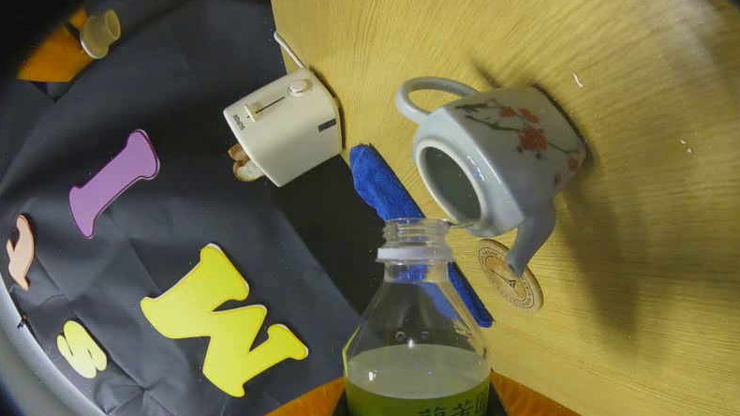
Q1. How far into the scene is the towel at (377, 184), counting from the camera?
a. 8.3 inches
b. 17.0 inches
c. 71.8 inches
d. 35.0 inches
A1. b

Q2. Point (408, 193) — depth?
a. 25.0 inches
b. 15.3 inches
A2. b

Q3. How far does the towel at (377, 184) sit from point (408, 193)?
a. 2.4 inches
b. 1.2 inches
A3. a

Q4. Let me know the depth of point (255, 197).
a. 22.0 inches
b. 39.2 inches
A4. a

